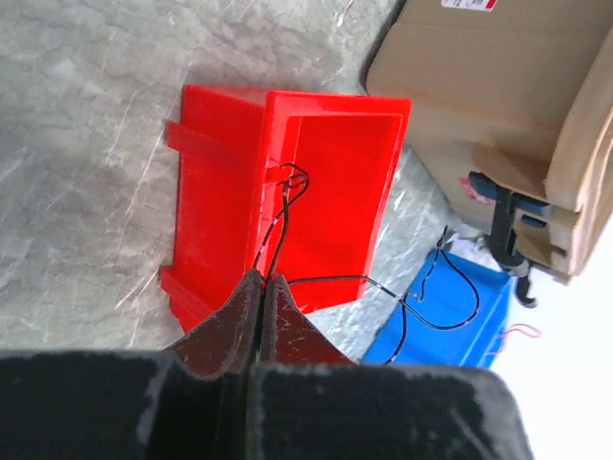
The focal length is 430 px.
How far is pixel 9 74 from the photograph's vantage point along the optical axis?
0.162 m

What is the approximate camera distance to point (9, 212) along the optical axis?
18.1cm

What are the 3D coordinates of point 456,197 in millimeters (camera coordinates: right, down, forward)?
(185, -40, 538)

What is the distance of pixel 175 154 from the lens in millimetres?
237

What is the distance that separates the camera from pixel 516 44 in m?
0.273

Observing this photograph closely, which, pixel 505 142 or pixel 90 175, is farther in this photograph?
pixel 505 142

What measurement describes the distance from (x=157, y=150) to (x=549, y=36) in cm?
24.3

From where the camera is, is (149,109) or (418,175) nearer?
(149,109)

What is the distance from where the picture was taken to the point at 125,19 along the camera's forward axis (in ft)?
0.619

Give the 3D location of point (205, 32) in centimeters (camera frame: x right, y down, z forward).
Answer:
(-5.4, -10.5, 22.3)

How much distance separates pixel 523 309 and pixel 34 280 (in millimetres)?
994

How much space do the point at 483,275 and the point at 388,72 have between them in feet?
1.207

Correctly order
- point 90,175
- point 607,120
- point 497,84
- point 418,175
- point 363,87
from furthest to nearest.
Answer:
point 418,175 > point 363,87 > point 497,84 > point 607,120 > point 90,175

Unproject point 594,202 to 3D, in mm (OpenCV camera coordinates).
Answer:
(212, -20, 322)

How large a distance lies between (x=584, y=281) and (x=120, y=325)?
97.3 cm

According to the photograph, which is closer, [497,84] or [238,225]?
[238,225]

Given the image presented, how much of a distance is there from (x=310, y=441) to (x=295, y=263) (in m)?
0.306

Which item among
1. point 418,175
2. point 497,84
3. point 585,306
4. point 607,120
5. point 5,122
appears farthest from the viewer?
point 585,306

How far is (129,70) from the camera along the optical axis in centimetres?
19.9

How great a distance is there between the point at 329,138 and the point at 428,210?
31.8 centimetres

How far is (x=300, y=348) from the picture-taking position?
3.21 inches

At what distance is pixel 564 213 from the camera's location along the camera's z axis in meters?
0.323

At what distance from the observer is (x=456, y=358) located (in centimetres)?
54.3
